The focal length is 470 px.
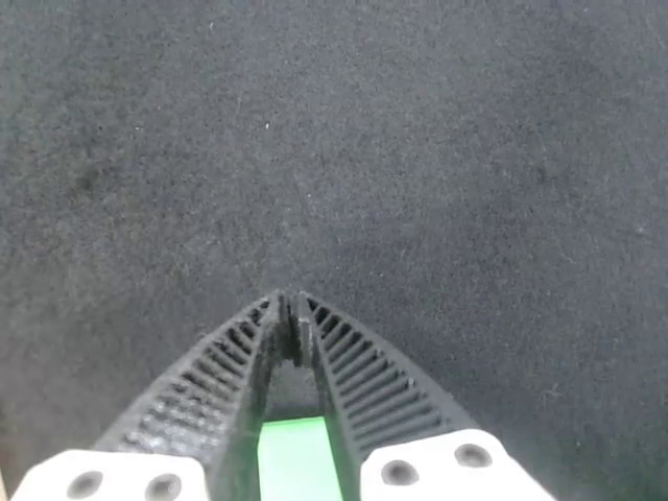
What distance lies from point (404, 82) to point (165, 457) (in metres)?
0.15

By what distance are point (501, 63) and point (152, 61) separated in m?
0.13

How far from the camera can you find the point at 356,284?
16.5 centimetres

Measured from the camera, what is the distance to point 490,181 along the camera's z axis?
0.17m

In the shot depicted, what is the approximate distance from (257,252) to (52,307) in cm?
7.2

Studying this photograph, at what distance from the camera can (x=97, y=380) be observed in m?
0.16

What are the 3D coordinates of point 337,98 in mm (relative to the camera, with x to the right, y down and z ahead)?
(4, -54, 178)

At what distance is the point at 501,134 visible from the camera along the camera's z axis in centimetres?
17.5

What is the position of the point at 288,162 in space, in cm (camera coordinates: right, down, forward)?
(-1.4, -3.0, 17.3)

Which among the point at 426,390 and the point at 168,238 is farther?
the point at 168,238

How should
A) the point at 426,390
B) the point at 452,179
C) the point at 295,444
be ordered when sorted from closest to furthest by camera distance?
the point at 426,390
the point at 295,444
the point at 452,179

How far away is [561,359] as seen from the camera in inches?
6.29

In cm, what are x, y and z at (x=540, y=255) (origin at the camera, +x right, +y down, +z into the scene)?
(7.4, 0.4, 16.6)

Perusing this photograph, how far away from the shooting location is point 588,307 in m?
0.16

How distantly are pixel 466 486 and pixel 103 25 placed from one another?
197 millimetres

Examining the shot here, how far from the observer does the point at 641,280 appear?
0.541 ft

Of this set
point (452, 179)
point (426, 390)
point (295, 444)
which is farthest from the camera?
point (452, 179)

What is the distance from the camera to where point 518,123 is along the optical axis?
0.18 m

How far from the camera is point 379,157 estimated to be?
6.83 inches

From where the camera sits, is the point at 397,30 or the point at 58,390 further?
the point at 397,30

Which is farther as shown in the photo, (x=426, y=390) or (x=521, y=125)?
(x=521, y=125)

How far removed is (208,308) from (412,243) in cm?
7.5

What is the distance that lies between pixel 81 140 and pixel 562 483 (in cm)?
20.3
